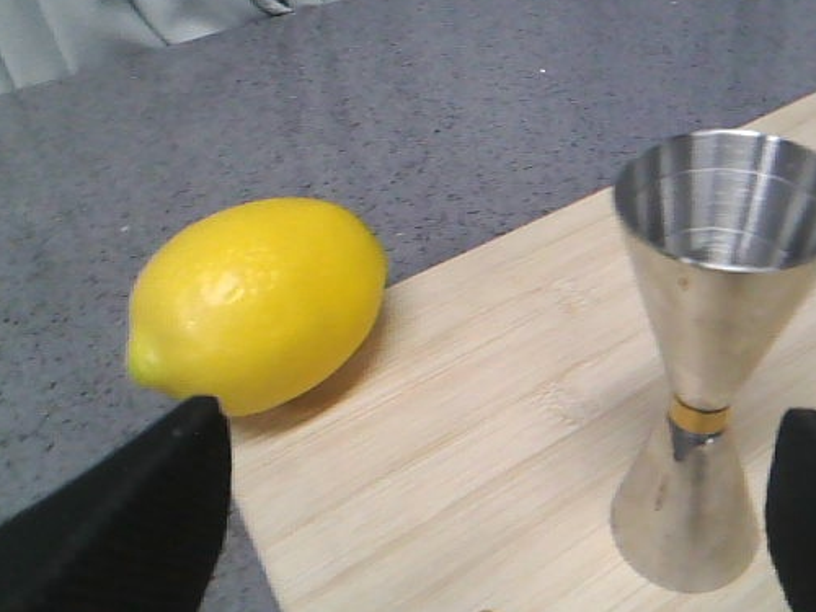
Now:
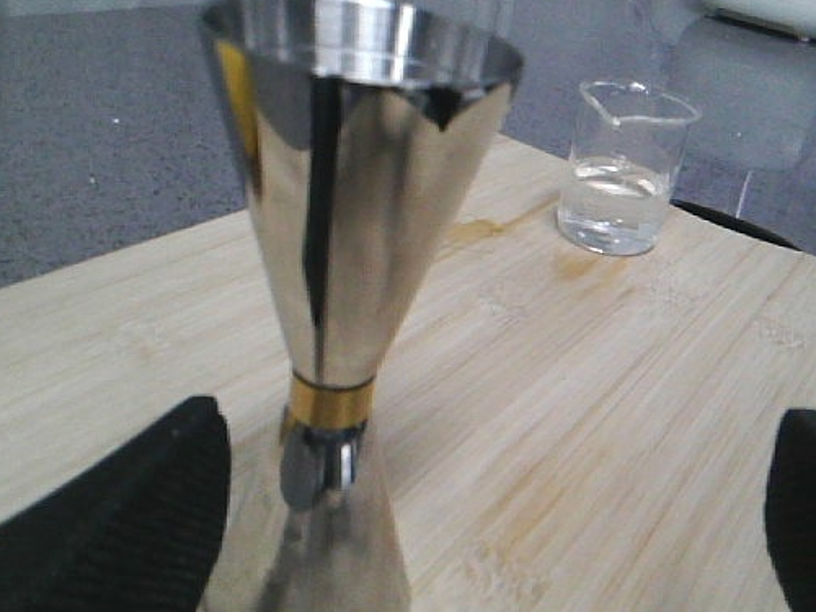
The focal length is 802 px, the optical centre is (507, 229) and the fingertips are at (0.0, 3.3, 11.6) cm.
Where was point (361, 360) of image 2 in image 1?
[719, 398]
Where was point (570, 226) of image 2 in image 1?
out of view
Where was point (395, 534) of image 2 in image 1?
[748, 494]
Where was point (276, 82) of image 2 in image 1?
[658, 264]
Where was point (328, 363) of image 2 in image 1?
[696, 397]
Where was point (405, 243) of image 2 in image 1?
[749, 343]
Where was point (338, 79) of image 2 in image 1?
[699, 270]
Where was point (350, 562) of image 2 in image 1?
[710, 518]
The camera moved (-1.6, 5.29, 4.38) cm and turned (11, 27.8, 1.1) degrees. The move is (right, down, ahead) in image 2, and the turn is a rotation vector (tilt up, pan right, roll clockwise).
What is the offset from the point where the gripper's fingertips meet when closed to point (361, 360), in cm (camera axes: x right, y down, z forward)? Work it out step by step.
In image 1: (719, 398)
Lens distortion: small
Without the rotation = (719, 398) rotated by (-11, -27.8, -1.1) degrees = (326, 568)
Shift in y = 568 − 360 = 208 px
Pixels from centre = 568 − 229 = 339 px
Depth = (focal length × move down − pixels from centre × move ahead) / shift = (802 × 5.29 − 339 × 4.38) / 208 = (4242.58 − 1484.82) / 208 = 2757.76 / 208 = 13.3 cm
Right of the camera = (x − centre x) × depth / focal length = (361 − 507) × 13.3 / 802 = -2.4 cm
Down from the camera = (y − centre y) × depth / focal length = (360 − 229) × 13.3 / 802 = 2.2 cm
Offset = (right, down, depth) − fingertips = (-2.4, 2.2, 13.3) − (0.0, 3.3, 11.6) = (-2.4, -1.1, 1.7) cm
If I closed now, would that point be between the fingertips? no
